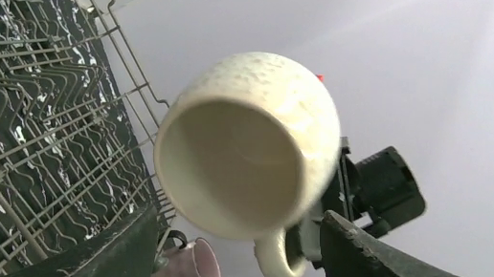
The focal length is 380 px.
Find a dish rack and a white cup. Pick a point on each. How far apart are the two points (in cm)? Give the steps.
Dish rack: pixel (47, 145), depth ~ 45.9 cm
White cup: pixel (246, 148), depth ~ 20.4 cm
Difference across the image ~ 24.2 cm
Depth difference = 45.9 - 20.4 = 25.5 cm
Total distance = sqrt(difference across the image**2 + depth difference**2) = sqrt(24.2**2 + 25.5**2) = 35.2 cm
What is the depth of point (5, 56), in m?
0.442
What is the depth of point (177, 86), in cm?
74.7
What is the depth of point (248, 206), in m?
0.192
